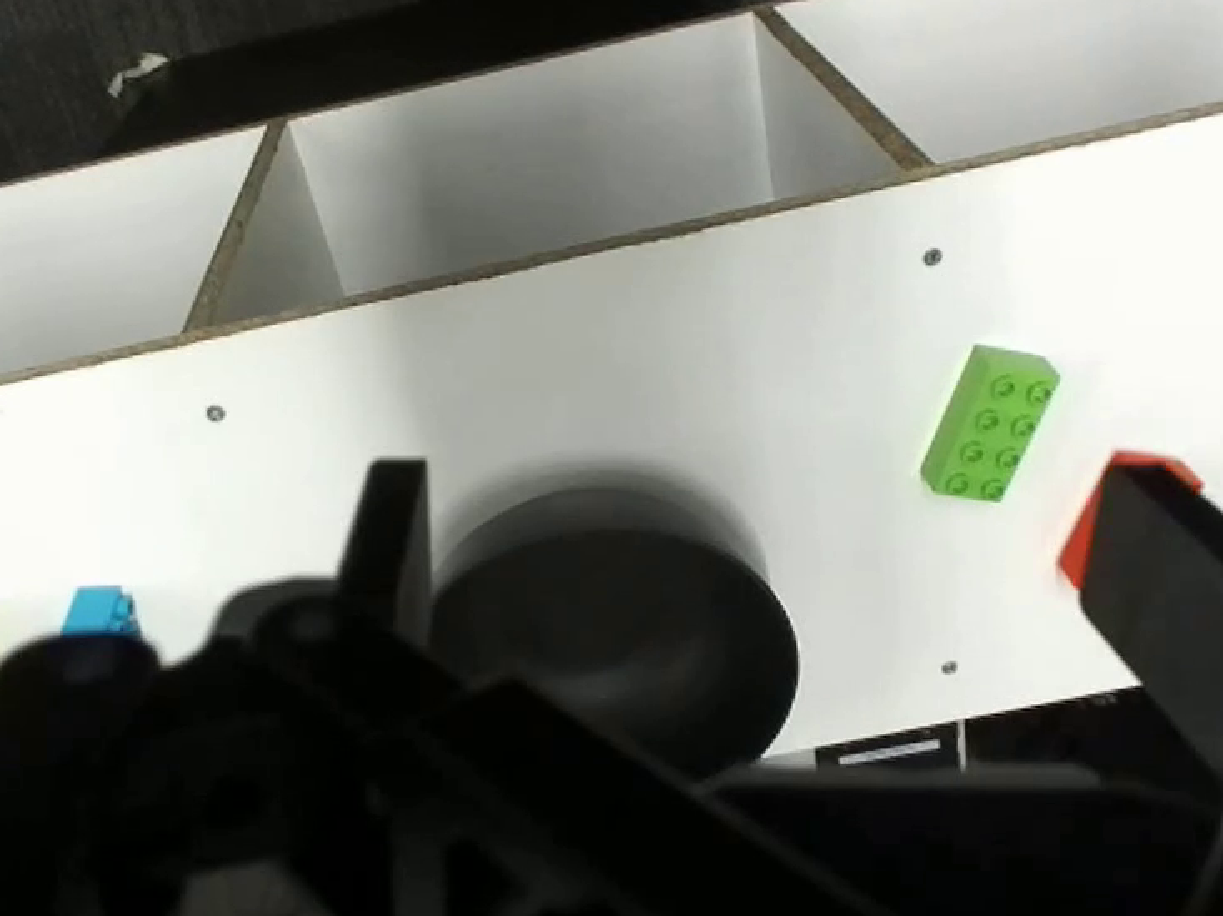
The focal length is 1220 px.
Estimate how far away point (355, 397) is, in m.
0.508
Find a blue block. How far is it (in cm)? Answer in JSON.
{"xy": [100, 600], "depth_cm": 54.6}
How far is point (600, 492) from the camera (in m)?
0.505
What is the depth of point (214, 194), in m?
0.749
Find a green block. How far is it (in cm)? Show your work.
Pixel: (1012, 378)
Endpoints: (955, 495), (1021, 353)
Span in pixels = √((1021 - 955)² + (495 - 353)²) = 157 px
Actual span ≈ 6.8 cm
Depth = focal length · actual span / span in pixels = 1220 · 6.8 / 157 = 52.8 cm
